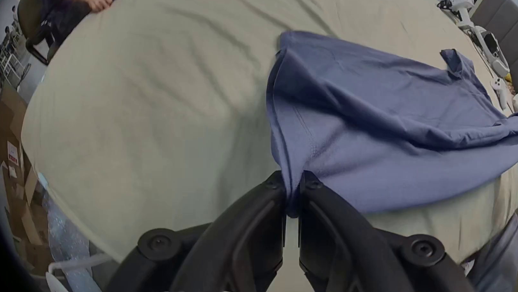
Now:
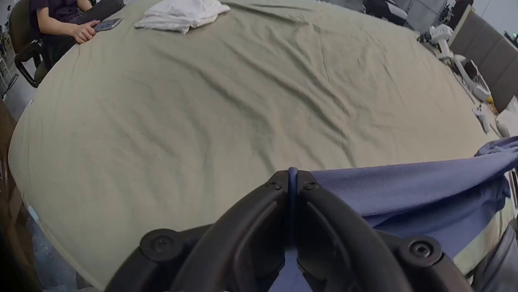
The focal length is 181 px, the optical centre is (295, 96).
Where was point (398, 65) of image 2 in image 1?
[416, 25]
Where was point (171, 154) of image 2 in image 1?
[177, 98]
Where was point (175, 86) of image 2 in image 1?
[185, 36]
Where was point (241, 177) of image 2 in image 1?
[246, 119]
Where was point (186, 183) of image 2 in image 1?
[190, 125]
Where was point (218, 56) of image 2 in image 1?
[228, 7]
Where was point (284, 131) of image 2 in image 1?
hidden
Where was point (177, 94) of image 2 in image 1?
[186, 43]
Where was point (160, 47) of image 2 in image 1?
[170, 5]
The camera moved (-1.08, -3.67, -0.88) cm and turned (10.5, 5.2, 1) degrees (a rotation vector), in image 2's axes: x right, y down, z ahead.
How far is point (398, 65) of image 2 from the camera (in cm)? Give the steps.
Match in image 1: (416, 25)
Lens distortion: too large to triangulate
Estimated depth: about 54.3 cm
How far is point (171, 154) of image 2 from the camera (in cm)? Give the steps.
Match in image 1: (177, 98)
Lens distortion: too large to triangulate
Estimated depth: about 21.1 cm
